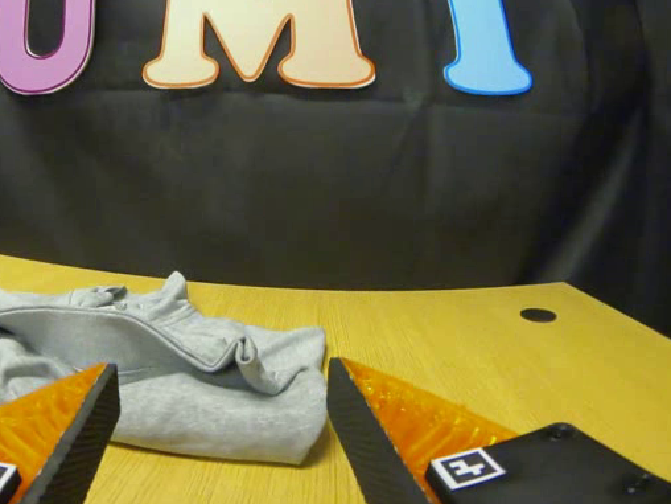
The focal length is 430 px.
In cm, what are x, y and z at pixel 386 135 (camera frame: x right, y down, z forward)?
(8.3, -19.5, 62.0)

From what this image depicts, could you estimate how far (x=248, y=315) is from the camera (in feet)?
1.770

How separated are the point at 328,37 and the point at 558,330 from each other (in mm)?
587

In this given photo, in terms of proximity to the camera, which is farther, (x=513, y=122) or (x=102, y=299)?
(x=513, y=122)

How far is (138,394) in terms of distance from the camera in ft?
0.918

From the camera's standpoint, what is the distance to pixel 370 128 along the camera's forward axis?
24.21 inches

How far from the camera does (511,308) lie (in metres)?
0.592

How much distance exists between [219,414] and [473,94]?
0.612 m

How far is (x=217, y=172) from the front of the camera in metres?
0.615

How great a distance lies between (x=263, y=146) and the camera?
60.8 cm

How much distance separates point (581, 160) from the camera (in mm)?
669

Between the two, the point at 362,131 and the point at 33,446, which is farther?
the point at 362,131

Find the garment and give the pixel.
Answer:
(118, 359)

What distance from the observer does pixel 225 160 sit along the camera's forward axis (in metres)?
0.610

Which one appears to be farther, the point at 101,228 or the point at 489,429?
the point at 101,228

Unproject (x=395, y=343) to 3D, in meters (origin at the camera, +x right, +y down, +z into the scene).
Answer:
(0.076, 0.124, 0.497)

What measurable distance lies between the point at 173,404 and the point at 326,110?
0.500 metres

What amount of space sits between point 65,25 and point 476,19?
0.713 metres
